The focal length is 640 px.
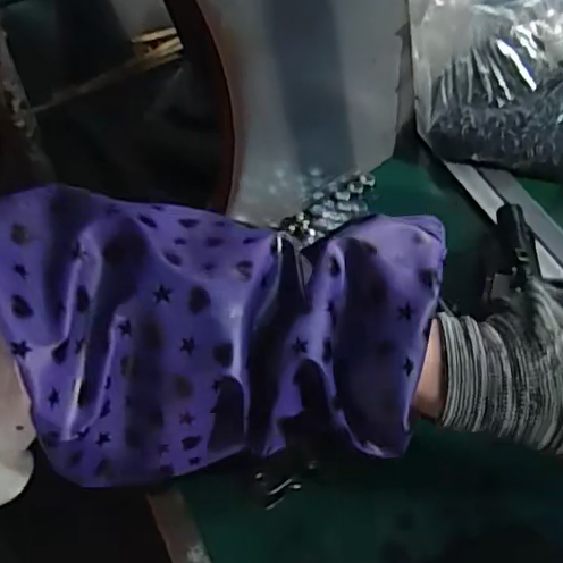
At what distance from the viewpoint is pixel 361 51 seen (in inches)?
20.82

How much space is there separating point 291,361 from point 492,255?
209mm

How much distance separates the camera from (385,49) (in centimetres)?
51.9

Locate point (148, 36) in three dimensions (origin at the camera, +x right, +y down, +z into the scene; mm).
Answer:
(-103, -201, 622)

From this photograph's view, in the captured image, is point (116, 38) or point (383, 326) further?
point (116, 38)

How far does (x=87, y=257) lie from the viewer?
0.282 metres

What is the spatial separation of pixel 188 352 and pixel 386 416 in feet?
0.279

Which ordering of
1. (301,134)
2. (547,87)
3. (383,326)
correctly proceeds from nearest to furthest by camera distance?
(383,326) → (547,87) → (301,134)

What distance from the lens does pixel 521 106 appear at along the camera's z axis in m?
0.477

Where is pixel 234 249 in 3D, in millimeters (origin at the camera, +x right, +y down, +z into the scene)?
(-17, -12, 288)

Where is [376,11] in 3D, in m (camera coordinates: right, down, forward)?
(0.074, -0.191, 0.497)

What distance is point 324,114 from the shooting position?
582mm

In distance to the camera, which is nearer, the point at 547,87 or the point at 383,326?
the point at 383,326

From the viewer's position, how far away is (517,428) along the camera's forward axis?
0.264 m

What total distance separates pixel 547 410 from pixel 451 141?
0.927 ft

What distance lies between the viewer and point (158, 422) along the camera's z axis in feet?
0.919

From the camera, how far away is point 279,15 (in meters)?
0.524

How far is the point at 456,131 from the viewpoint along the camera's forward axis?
489 mm

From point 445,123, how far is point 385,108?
78 millimetres

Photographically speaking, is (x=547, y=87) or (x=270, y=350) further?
(x=547, y=87)

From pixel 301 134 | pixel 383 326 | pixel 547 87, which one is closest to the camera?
pixel 383 326

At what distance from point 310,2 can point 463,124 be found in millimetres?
140

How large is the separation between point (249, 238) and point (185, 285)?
40mm
